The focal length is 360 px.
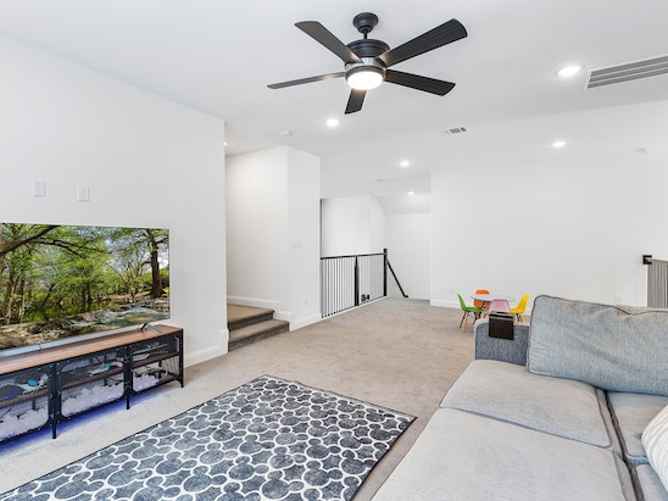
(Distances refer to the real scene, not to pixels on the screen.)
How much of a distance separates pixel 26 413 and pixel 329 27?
3.16 m

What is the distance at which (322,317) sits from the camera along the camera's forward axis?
19.6 feet

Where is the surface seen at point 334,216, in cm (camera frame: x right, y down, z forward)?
(-1, -100, 1051)

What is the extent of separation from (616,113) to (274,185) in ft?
13.6

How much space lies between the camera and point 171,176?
11.3ft

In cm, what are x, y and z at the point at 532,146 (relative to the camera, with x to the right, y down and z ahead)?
(291, -153, 550)

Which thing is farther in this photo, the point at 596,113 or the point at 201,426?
the point at 596,113

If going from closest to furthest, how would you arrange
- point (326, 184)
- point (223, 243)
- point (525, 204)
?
point (223, 243), point (525, 204), point (326, 184)

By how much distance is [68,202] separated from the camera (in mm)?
2677

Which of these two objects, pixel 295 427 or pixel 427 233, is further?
pixel 427 233

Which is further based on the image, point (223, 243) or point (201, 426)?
point (223, 243)

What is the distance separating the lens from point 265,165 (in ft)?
17.3

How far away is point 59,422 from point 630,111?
6007 mm

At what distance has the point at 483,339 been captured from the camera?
253 centimetres

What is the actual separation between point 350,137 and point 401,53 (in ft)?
8.65

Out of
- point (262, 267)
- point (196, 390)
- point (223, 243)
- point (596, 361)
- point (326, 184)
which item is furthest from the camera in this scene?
point (326, 184)

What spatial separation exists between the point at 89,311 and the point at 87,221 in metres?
0.74

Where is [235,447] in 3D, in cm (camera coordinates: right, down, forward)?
(-62, 123, 220)

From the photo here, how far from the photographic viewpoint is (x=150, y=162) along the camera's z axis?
326 centimetres

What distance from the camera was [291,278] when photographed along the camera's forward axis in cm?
519

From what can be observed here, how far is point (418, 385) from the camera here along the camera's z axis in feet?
10.7

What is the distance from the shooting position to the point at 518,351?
2.41 meters

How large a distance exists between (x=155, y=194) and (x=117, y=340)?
4.51ft
